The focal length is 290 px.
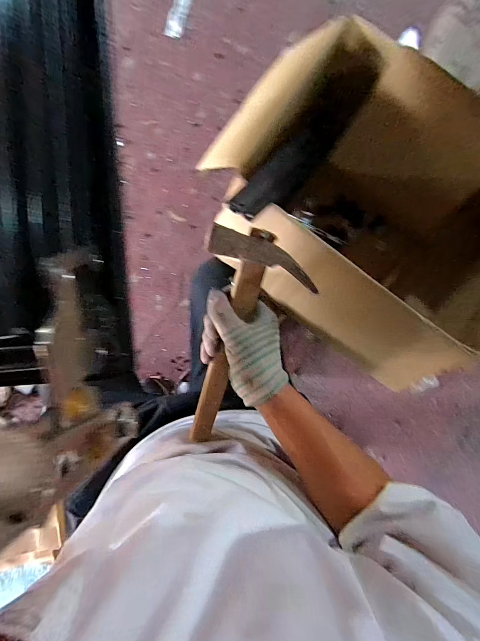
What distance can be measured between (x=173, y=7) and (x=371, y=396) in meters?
1.516

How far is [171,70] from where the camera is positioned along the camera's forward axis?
41.02 inches

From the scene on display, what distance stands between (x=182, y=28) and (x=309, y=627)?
1.498 meters

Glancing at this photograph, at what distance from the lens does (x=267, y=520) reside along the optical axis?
0.280 metres

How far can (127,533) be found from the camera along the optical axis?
0.264 m

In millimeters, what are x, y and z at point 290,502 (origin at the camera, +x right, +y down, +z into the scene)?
(57, 207, 332)

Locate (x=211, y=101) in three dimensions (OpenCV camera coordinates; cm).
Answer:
(-10.5, -79.8, 106.3)

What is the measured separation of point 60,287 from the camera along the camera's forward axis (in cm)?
11.1

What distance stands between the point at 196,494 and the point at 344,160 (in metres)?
0.625

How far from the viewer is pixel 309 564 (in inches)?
8.62

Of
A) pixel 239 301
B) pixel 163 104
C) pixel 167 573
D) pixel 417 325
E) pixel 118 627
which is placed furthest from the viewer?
pixel 163 104

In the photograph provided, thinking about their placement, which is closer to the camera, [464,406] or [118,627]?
[118,627]

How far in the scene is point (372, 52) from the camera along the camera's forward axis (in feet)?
1.585

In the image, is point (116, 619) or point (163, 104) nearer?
point (116, 619)

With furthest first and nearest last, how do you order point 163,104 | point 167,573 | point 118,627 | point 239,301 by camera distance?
point 163,104, point 239,301, point 167,573, point 118,627

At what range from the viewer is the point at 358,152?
0.567 meters

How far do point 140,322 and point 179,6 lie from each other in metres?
1.110

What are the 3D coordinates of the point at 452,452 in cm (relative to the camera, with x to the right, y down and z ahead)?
(75.8, 46.8, 103.9)

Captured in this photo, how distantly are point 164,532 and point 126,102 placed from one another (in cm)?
122.3

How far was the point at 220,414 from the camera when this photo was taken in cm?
46.9

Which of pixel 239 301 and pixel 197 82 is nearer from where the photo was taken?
pixel 239 301

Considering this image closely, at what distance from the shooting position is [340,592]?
19.6 cm

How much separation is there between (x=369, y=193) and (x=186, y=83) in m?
0.883
